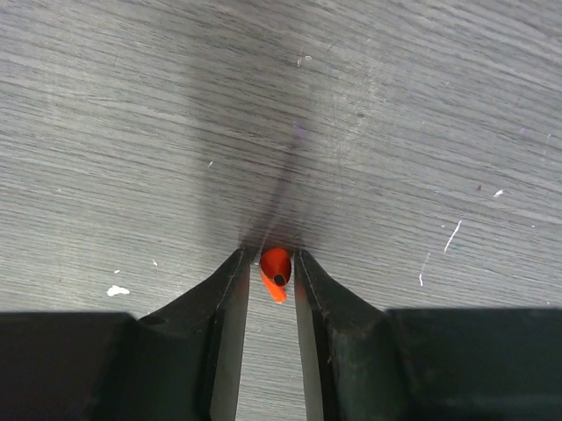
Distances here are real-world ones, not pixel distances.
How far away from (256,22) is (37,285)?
0.489 feet

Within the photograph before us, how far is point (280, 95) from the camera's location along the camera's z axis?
0.113 m

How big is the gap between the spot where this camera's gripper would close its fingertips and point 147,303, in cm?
6.7

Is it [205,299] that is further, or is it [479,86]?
[479,86]

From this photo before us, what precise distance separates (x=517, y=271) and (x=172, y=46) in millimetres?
174

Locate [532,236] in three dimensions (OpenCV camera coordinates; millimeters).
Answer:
(112, 10, 149)

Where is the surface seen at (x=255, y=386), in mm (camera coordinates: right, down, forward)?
(-12, 105, 209)

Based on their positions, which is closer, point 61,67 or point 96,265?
point 61,67

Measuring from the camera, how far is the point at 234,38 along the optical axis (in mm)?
103

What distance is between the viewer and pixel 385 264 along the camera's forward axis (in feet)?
0.510

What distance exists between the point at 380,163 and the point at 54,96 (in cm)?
11.4

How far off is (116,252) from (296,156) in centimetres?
8.8

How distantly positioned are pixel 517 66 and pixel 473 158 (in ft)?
0.106

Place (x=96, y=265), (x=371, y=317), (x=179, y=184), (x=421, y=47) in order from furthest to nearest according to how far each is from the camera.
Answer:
(x=96, y=265)
(x=179, y=184)
(x=421, y=47)
(x=371, y=317)

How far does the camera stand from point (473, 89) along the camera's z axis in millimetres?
113

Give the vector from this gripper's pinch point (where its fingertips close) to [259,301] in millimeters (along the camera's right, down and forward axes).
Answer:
(-6, 24, 18)

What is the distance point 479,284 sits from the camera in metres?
0.164

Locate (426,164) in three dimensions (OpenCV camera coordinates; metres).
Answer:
(0.056, -0.019, 0.128)

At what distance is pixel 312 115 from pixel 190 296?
70 mm

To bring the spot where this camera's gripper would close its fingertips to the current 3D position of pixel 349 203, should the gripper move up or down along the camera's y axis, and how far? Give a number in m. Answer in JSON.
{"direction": "up", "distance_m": 0.022}

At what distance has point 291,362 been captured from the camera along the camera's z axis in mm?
196

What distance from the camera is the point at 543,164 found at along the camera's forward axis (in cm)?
12.9

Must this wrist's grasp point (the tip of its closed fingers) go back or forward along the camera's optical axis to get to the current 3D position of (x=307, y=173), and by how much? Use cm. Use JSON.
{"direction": "back", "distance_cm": 2.0}

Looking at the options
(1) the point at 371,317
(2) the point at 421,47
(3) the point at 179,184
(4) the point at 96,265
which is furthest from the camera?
(4) the point at 96,265

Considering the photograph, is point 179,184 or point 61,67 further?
point 179,184

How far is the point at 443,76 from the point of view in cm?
11.0

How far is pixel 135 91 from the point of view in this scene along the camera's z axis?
0.111 metres
